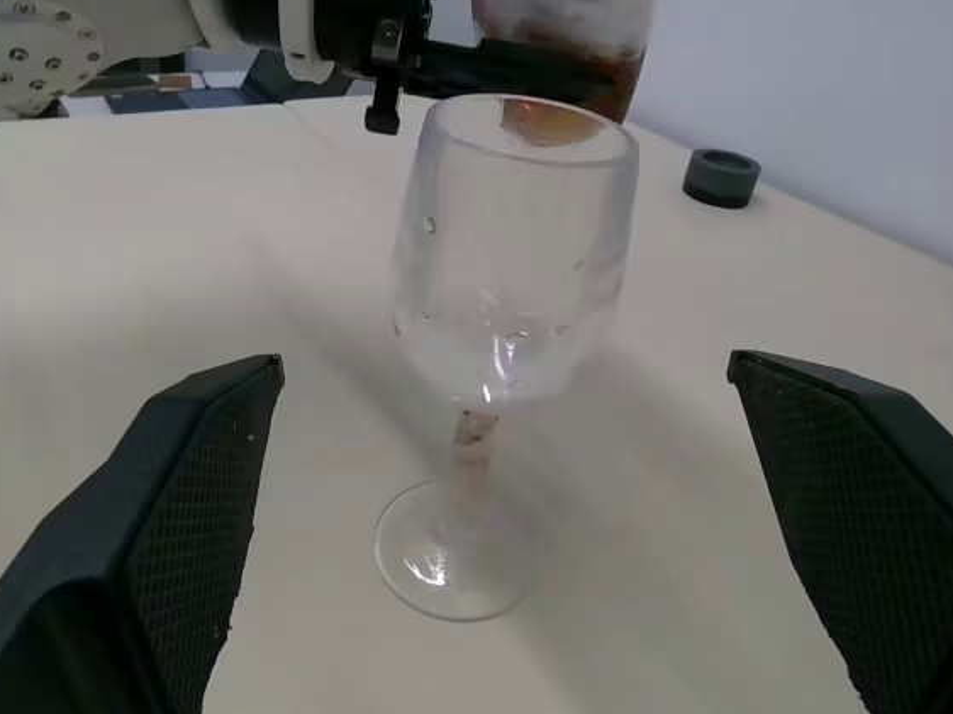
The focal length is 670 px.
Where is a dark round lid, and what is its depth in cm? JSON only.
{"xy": [723, 173], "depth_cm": 60.3}
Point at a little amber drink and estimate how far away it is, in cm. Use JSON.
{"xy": [621, 82], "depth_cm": 24.3}
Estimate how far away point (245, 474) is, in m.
0.085
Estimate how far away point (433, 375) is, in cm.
20.8
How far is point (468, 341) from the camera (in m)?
0.199
